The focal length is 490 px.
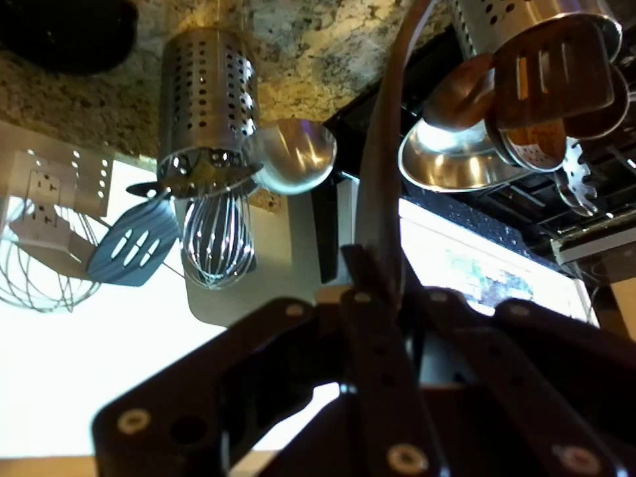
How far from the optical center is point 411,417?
7.7 centimetres

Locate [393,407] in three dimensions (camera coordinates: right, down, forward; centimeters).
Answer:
(1.2, 2.8, 8.0)

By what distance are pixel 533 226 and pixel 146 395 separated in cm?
114.2

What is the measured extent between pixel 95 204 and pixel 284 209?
1.044 ft

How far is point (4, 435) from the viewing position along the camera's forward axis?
436 mm

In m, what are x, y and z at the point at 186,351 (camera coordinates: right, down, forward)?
(-0.163, 0.140, 0.593)

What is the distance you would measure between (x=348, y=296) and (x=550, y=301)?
111.8 centimetres

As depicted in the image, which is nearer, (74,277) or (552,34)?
(552,34)

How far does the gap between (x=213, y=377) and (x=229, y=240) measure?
0.468m

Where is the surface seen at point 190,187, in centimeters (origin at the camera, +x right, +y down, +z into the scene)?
(-13.6, -5.5, 51.1)

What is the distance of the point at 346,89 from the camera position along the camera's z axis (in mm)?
680

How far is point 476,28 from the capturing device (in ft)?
1.470

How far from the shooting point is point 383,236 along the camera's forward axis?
5.78 inches

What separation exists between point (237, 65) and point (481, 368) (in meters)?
0.528

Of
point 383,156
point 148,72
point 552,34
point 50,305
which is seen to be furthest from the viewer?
point 148,72

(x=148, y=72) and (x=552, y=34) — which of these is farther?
(x=148, y=72)

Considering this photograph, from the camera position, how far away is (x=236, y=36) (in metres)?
0.575

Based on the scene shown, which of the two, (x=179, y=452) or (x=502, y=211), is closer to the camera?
(x=179, y=452)

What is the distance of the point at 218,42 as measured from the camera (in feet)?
1.816

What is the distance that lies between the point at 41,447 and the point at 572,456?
51.7cm

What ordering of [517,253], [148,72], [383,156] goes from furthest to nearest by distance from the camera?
[517,253]
[148,72]
[383,156]

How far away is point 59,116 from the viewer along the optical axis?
0.573m

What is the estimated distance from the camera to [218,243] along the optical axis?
1.808 feet
